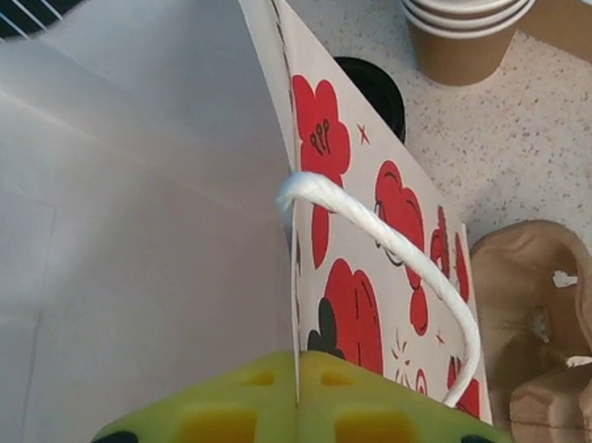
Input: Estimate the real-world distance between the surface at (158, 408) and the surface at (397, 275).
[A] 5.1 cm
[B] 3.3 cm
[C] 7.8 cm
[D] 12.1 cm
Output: [D] 12.1 cm
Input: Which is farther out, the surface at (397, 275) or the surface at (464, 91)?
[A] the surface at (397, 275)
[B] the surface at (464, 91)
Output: [B] the surface at (464, 91)
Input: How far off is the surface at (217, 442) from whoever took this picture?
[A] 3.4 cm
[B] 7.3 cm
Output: [B] 7.3 cm
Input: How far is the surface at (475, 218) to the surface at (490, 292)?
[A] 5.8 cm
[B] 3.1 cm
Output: [A] 5.8 cm
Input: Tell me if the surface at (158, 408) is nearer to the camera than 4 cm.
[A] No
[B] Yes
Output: [A] No
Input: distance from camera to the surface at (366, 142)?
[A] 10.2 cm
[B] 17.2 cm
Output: [B] 17.2 cm
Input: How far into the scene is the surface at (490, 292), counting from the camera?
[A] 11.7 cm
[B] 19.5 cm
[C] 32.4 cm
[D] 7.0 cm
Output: [C] 32.4 cm
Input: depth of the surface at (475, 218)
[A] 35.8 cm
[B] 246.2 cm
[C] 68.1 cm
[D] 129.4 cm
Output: [A] 35.8 cm
